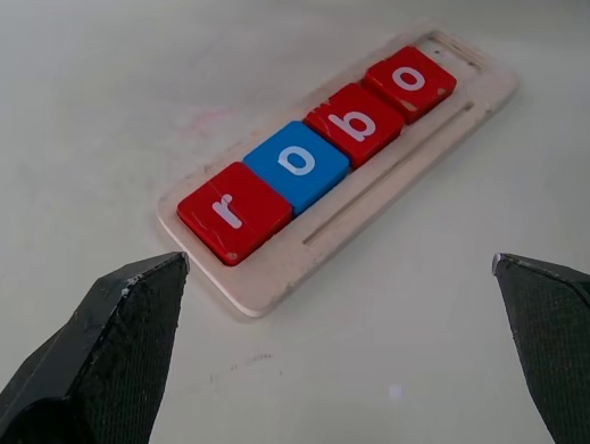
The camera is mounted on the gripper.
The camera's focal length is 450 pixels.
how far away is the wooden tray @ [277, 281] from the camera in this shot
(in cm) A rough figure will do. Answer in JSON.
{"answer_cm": 16}
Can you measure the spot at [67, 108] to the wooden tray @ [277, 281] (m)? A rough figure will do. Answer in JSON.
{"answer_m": 0.13}
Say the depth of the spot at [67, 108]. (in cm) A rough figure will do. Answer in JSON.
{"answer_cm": 20}
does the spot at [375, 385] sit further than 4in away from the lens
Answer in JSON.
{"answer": true}
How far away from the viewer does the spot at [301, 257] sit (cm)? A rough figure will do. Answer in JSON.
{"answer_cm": 16}
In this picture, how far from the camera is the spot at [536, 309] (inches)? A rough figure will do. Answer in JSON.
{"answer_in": 3}
